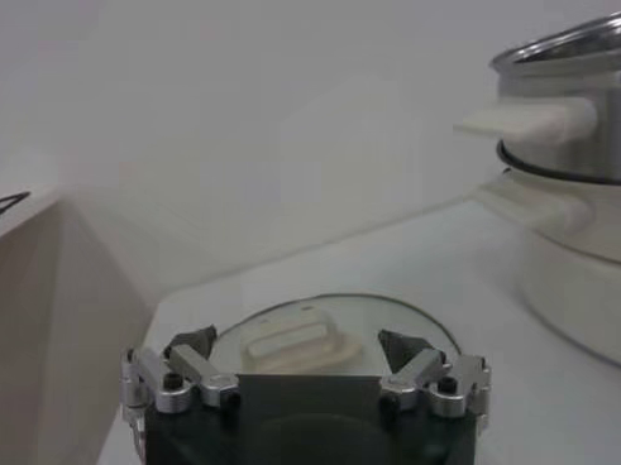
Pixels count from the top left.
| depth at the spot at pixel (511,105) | 11 inches |
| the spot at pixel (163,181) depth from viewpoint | 22 inches |
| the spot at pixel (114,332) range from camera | 25 inches |
